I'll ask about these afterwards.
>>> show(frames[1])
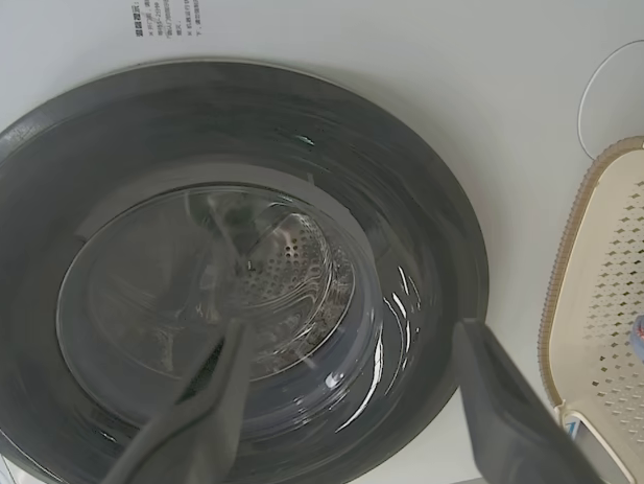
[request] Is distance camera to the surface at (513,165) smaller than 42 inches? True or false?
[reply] true
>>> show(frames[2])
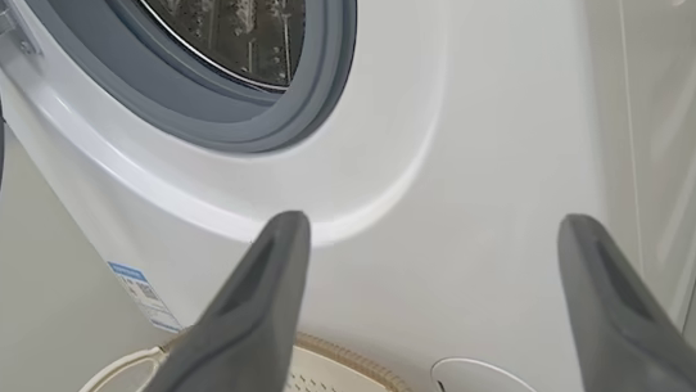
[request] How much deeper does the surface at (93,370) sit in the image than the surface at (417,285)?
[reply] By about 14.7 inches.
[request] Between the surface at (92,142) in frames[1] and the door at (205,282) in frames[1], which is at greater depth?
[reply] Probably the door at (205,282) in frames[1].
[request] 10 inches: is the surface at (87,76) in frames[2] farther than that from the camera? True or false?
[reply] true
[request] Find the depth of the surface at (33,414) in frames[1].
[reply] Maybe 17.9 inches.
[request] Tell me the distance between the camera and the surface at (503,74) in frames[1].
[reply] Estimated at 17.4 inches.
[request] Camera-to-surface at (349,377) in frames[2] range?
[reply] Around 20.5 inches.
